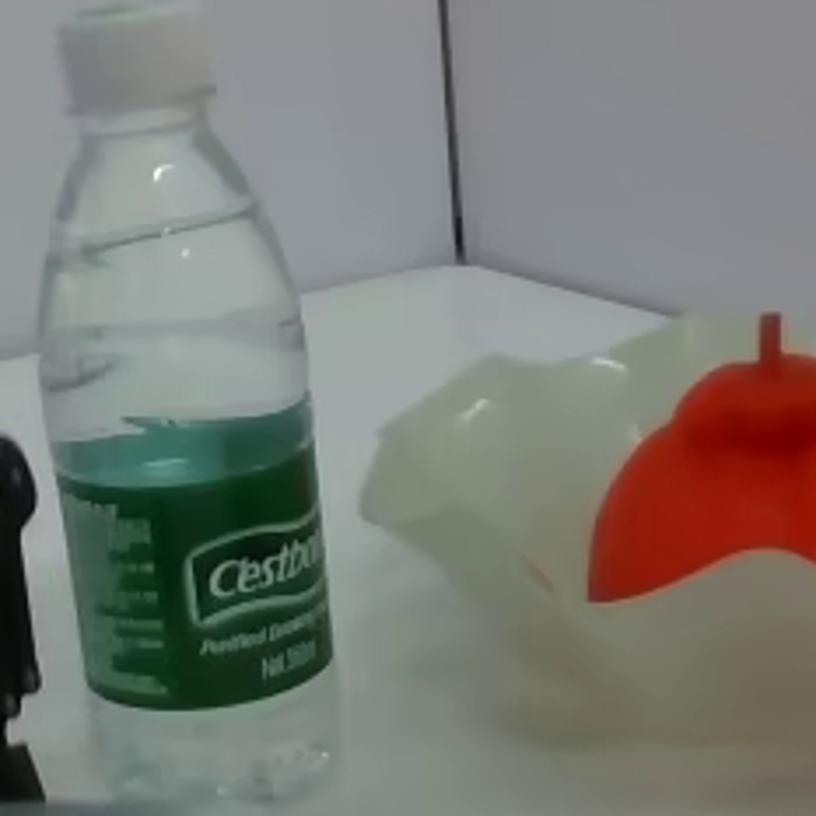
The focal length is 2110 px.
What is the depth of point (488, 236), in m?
0.969
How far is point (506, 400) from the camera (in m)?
0.587
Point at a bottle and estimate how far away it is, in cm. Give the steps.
Location: (180, 418)
Endpoints: (140, 9), (215, 796)
Size in the image = √((215 - 140)² + (796 - 9)²) = 791 px
Physical size ≈ 17.3 cm
Distance = focal length × physical size / size in the image = 2110 × 17.3 / 791 = 46.1 cm
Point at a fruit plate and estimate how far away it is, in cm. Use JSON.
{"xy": [492, 474], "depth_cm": 57.5}
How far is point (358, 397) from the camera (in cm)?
80.4
